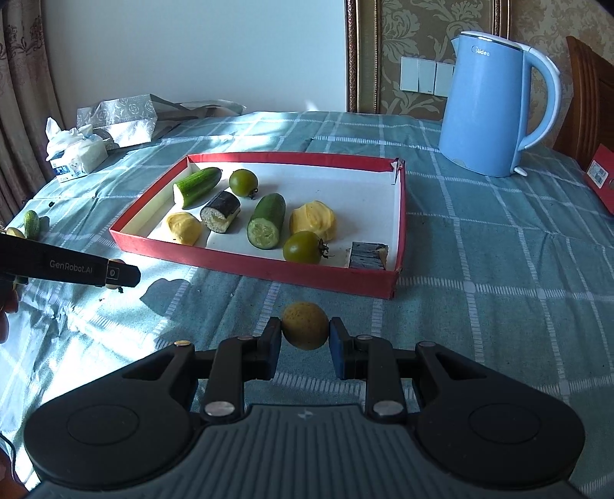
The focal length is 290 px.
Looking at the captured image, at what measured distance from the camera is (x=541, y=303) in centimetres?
21.0

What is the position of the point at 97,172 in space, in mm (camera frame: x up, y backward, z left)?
(186, -503, 464)

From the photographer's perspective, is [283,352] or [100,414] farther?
[283,352]

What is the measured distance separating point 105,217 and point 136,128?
325 mm

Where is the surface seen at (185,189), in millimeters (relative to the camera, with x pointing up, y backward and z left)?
(83, -332, 149)

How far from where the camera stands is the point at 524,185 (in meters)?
0.367

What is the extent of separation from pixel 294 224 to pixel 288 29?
2.002 feet

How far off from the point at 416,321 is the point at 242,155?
0.314 metres

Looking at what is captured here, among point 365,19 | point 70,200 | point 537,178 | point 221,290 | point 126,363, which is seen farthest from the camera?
point 365,19

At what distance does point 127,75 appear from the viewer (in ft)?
2.337

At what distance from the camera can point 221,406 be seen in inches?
2.26

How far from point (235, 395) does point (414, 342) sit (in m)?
0.176

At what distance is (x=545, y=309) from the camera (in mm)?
205

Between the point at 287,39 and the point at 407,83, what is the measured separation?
32.4cm

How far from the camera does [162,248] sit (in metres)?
0.266

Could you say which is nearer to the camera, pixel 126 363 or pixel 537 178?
pixel 126 363

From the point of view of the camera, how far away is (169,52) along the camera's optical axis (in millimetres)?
648

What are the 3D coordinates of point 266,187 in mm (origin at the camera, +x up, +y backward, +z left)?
(89, -363, 49)

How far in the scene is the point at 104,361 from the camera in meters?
0.196

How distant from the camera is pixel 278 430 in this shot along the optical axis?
50 mm

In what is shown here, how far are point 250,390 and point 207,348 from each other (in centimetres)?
5.1

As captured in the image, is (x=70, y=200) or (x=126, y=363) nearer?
(x=126, y=363)

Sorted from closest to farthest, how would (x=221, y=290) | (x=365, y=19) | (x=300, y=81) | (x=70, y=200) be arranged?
(x=221, y=290)
(x=70, y=200)
(x=365, y=19)
(x=300, y=81)
